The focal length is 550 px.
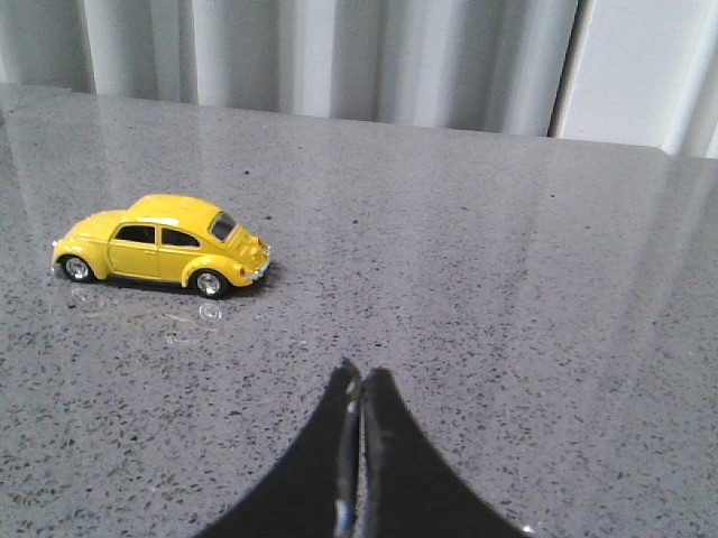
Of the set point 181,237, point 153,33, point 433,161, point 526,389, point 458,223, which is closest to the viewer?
point 526,389

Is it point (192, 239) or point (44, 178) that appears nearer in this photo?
point (192, 239)

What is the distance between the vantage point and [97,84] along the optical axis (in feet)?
2.176

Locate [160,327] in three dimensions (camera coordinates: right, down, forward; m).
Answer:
(-0.095, 0.033, 0.258)

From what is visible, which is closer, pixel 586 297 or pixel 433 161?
pixel 586 297

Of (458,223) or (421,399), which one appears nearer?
(421,399)

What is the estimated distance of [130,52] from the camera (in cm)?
65.1

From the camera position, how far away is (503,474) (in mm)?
196

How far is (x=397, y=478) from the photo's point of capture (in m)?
0.073

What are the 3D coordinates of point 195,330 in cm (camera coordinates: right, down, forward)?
(-7.9, 3.4, 25.8)

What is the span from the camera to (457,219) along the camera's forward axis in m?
0.400

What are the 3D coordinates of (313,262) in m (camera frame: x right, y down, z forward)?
(-0.029, 0.003, 0.325)

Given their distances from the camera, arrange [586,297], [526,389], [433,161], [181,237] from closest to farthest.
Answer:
[526,389] → [181,237] → [586,297] → [433,161]

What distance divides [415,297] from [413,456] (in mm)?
222

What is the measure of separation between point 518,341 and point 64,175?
1.150 feet

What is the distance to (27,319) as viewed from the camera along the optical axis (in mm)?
255

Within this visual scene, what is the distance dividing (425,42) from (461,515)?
0.617 meters

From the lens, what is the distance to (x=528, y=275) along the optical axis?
33.3 cm

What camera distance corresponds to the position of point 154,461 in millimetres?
190

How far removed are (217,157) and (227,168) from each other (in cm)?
3.2

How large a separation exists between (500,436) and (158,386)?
137 millimetres

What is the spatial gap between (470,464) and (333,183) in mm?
289

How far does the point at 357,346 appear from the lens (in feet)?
0.841
